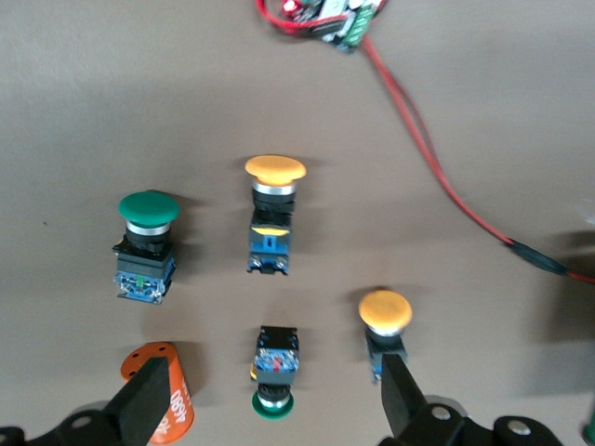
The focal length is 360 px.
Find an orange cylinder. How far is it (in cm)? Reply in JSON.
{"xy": [177, 423], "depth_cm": 31.2}
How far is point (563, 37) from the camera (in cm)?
22.4
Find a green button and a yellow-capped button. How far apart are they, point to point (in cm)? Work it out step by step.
Green button: pixel (147, 209), depth ≈ 24.1 cm
Yellow-capped button: pixel (275, 171), depth ≈ 22.7 cm
Gap in the image plane ≈ 9.0 cm
Depth gap = 24.1 − 22.7 = 1.4 cm
Distance = √(gap in the image plane² + depth gap²) = √(9.0² + 1.4²) = 9.1 cm
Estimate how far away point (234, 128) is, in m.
0.245
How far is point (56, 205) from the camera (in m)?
0.265
